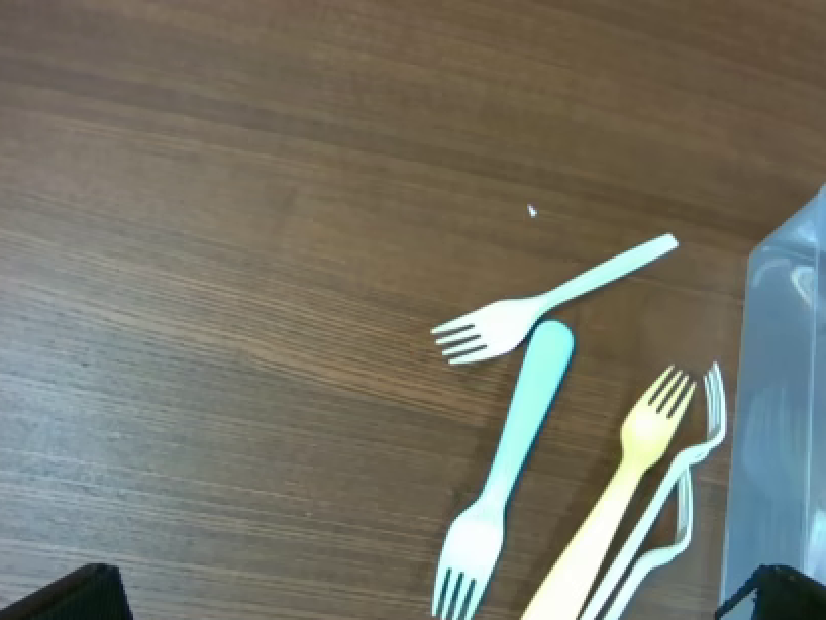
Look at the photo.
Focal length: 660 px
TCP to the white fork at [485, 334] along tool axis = 24.0 cm
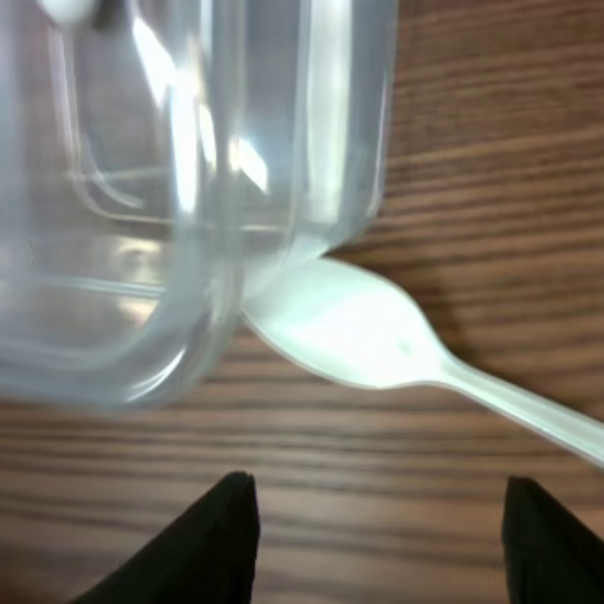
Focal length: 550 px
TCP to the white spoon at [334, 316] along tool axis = 6.9 cm
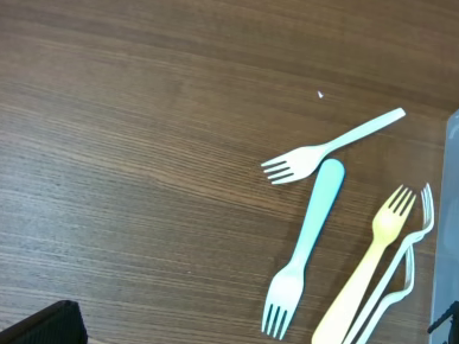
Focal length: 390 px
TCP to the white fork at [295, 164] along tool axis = 24.2 cm
